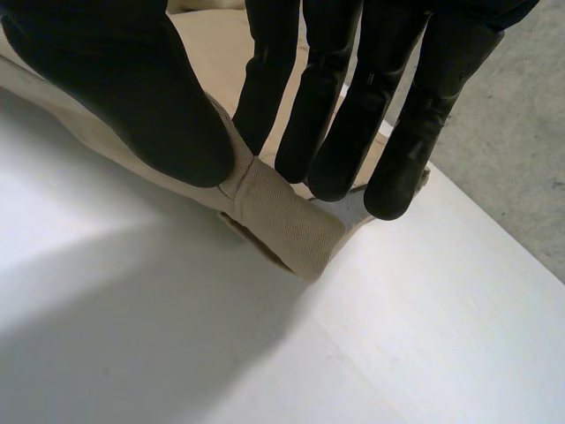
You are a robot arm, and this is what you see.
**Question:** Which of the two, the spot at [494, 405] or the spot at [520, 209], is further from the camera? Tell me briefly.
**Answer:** Looks like the spot at [520, 209].

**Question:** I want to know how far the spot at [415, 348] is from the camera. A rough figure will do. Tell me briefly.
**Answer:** Close to 9 inches.

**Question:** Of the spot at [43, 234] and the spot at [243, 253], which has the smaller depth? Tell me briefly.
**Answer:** That would be the spot at [43, 234].

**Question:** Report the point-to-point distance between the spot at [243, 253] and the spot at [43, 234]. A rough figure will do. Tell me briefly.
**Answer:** About 4 inches.

